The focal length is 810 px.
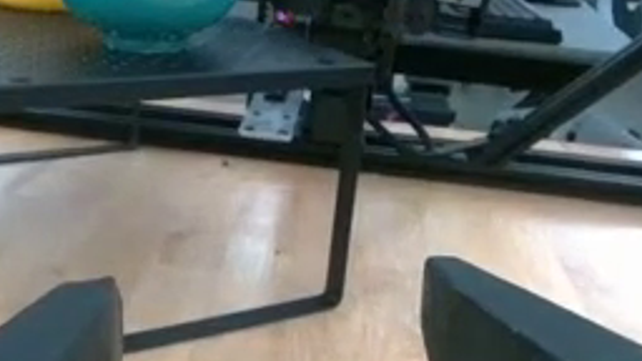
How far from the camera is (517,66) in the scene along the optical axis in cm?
108.9

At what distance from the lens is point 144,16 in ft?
1.333

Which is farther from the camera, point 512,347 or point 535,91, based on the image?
point 535,91

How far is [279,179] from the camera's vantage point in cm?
71.0

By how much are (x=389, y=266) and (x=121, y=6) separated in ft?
0.895

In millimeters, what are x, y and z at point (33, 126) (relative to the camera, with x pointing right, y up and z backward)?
(-282, 53, -764)

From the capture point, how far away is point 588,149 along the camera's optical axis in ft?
2.772

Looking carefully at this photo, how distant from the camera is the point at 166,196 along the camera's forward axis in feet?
2.115

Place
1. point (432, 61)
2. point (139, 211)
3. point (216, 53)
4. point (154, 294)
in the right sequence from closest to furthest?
1. point (216, 53)
2. point (154, 294)
3. point (139, 211)
4. point (432, 61)

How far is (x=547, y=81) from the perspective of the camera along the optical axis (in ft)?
3.589

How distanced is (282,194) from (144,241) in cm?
15.0

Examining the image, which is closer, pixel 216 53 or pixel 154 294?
pixel 216 53

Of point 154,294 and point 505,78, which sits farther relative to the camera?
point 505,78

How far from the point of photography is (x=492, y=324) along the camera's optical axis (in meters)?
0.090

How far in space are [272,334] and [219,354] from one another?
39mm

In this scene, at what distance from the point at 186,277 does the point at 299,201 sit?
0.553 ft

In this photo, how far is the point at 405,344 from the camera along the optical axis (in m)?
0.482

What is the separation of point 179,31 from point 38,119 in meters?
0.392

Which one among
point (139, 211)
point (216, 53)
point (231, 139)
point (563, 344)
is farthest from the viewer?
point (231, 139)

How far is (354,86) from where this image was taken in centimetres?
46.6

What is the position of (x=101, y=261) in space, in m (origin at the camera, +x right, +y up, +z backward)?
(-0.147, -0.054, -0.528)

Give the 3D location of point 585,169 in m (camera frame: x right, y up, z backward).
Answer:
(0.238, 0.012, -0.795)

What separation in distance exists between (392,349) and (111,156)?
353 millimetres
